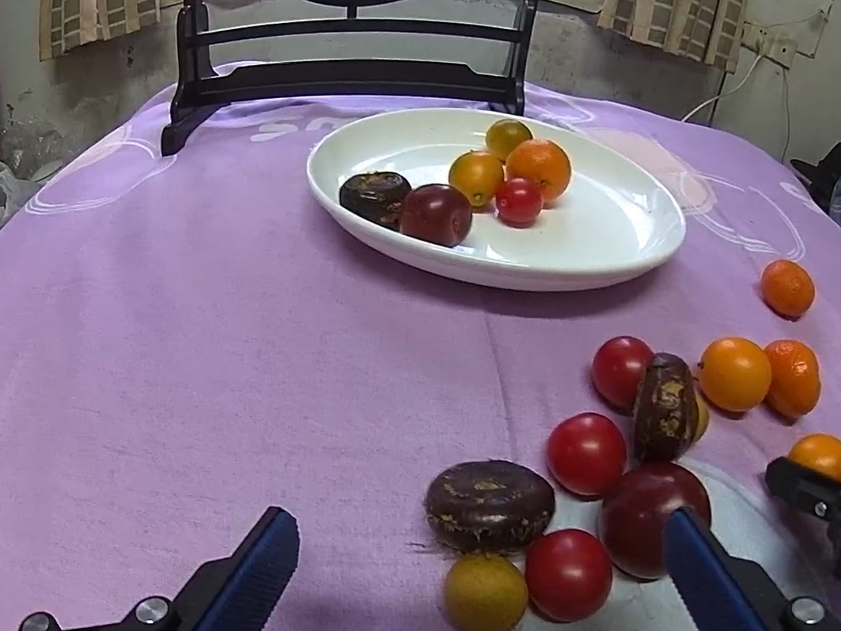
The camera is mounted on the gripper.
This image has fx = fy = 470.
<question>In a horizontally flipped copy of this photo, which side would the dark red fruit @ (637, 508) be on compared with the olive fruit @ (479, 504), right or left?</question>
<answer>Left.</answer>
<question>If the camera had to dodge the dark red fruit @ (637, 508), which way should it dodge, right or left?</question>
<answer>Left.</answer>
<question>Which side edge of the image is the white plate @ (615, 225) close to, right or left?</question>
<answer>Right.</answer>
